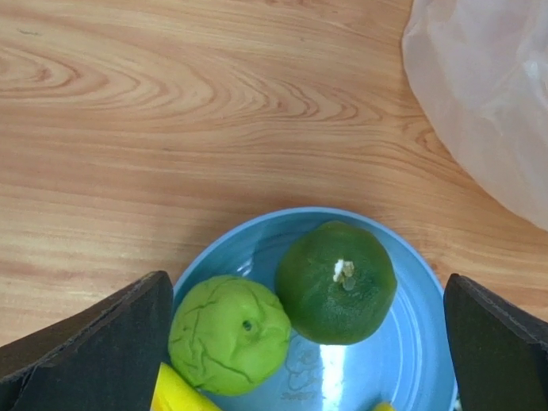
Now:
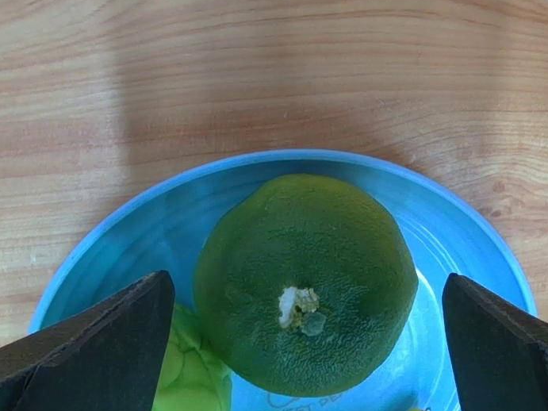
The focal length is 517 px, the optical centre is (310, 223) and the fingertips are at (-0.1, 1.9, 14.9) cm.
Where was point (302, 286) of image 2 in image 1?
[347, 260]
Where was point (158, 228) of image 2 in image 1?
[252, 247]
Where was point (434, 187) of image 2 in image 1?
[408, 246]
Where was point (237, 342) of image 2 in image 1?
[308, 287]
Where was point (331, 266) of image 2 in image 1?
[362, 254]
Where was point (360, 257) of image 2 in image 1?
[374, 255]
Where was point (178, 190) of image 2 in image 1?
[274, 221]
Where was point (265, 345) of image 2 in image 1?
[322, 291]
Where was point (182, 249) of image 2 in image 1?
[258, 267]
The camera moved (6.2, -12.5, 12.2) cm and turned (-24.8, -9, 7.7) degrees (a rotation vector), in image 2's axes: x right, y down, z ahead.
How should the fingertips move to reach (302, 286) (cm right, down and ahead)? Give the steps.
Same point in image 1: (347, 260)
Lens distortion: small
With the camera's turn undone = (347, 260) rotated by (24.8, 9, -7.7) degrees = (426, 14)
Shift in y = 14 − 286 = -272 px
Pixels from centre = 14 − 223 = -209 px
Depth = (focal length × move down − pixels from centre × move ahead) / shift = (517 × (-12.5) − (-209) × 12.2) / (-272) = (-6462.5 − (-2549.8)) / (-272) = -3912.7 / (-272) = 14.4 cm
Right of the camera = (x − centre x) × depth / focal length = (302 − 310) × 14.4 / 517 = -0.2 cm
Down from the camera = (y − centre y) × depth / focal length = (286 − 223) × 14.4 / 517 = 1.8 cm
Offset = (right, down, depth) − fingertips = (-0.2, 1.8, 14.4) − (-0.1, 1.9, 14.9) = (-0.1, -0.1, -0.5) cm
Between the fingers? yes
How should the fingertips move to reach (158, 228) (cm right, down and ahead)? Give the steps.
Same point in image 1: (252, 247)
Lens distortion: small
With the camera's turn undone = (252, 247) rotated by (24.8, 9, -7.7) degrees = (321, 16)
Shift in y = 16 − 228 = -212 px
Pixels from centre = 16 − 223 = -207 px
Depth = (focal length × move down − pixels from centre × move ahead) / shift = (517 × (-12.5) − (-207) × 12.2) / (-212) = (-6462.5 − (-2525.4)) / (-212) = -3937.1 / (-212) = 18.6 cm
Right of the camera = (x − centre x) × depth / focal length = (158 − 310) × 18.6 / 517 = -5.5 cm
Down from the camera = (y − centre y) × depth / focal length = (228 − 223) × 18.6 / 517 = 0.2 cm
Offset = (right, down, depth) − fingertips = (-5.5, 0.2, 18.6) − (-0.1, 1.9, 14.9) = (-5.4, -1.7, 3.7) cm
Between the fingers? no
